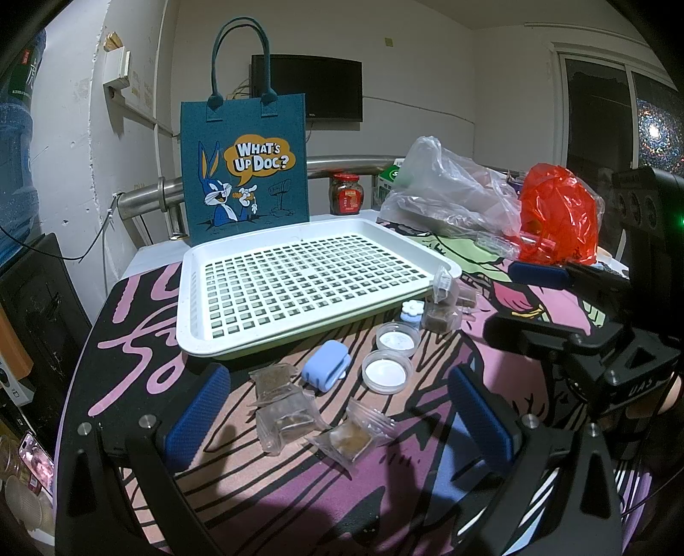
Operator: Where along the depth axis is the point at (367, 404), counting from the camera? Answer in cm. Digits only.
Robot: 18.1
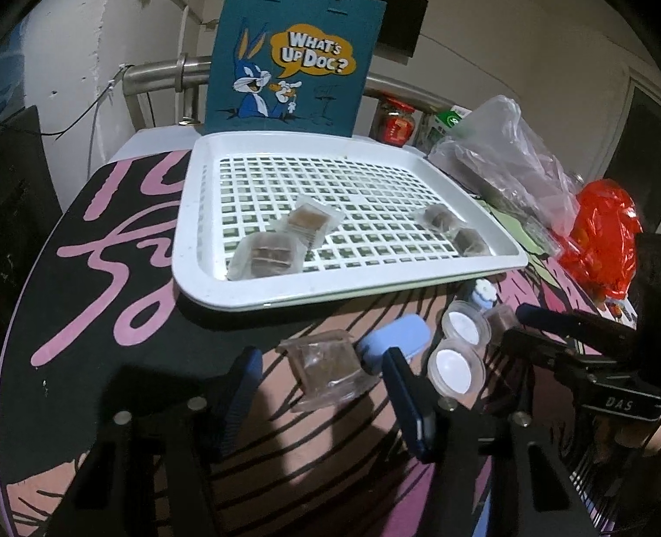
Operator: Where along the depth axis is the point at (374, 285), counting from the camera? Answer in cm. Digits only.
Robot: 14.0
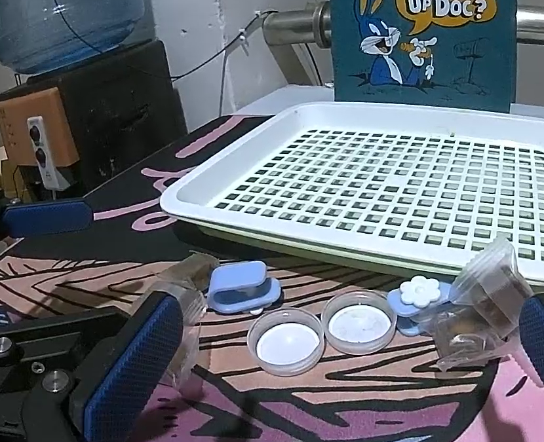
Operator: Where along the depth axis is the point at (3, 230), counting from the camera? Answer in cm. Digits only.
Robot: 18.0
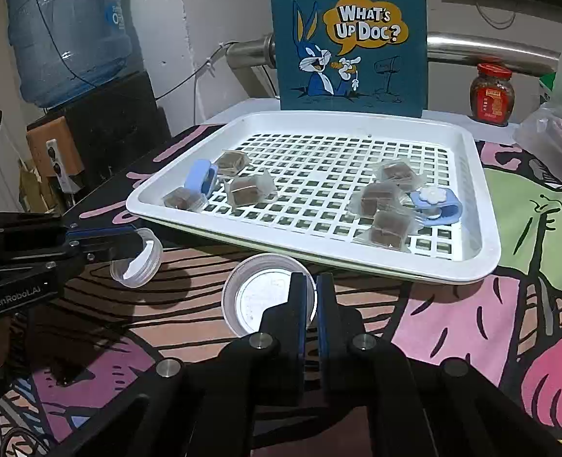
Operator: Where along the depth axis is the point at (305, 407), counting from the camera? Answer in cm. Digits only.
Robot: 13.6
